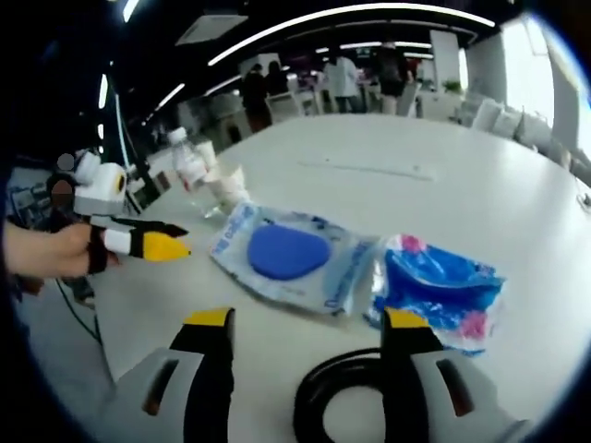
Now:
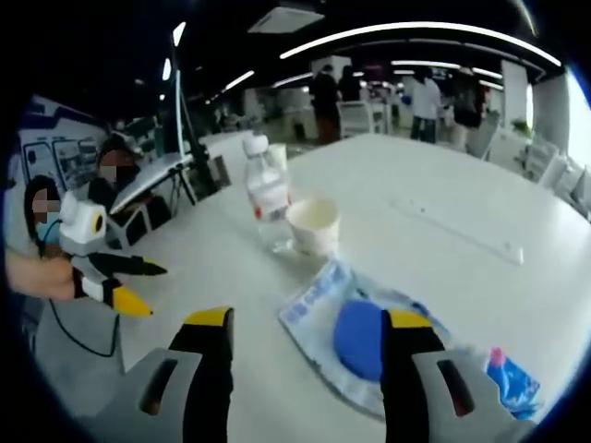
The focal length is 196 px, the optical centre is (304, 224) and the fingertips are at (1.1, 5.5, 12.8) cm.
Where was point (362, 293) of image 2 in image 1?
[268, 220]
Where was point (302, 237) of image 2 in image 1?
[216, 191]
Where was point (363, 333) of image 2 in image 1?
[272, 248]
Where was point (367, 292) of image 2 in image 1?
[272, 219]
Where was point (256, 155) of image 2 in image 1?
[178, 143]
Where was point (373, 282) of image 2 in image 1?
[276, 211]
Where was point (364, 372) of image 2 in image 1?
[274, 274]
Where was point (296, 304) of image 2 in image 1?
[219, 240]
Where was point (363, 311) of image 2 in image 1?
[270, 233]
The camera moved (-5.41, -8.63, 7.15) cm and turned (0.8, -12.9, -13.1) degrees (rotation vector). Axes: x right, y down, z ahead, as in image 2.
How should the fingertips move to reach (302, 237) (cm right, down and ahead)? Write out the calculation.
Same point in image 1: (216, 191)
Lens distortion: too large to triangulate
Estimated depth ~ 22.5 cm
Right of the camera = (x - centre x) * depth / focal length = (302 - 304) * 22.5 / 196 = -0.2 cm
Down from the camera = (y - centre y) * depth / focal length = (237 - 224) * 22.5 / 196 = 1.5 cm
Offset = (right, down, depth) - fingertips = (-0.2, 1.5, 22.5) - (1.1, 5.5, 12.8) = (-1.3, -4.0, 9.7) cm
Is that point where the fingertips would close? no
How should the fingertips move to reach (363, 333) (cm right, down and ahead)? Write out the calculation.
Same point in image 1: (272, 248)
Lens distortion: too large to triangulate
Estimated depth ~ 17.1 cm
Right of the camera ~ 6.0 cm
Down from the camera ~ 11.1 cm
Offset = (right, down, depth) - fingertips = (6.0, 11.1, 17.1) - (1.1, 5.5, 12.8) = (4.9, 5.6, 4.3) cm
Is that point where the fingertips would close? no
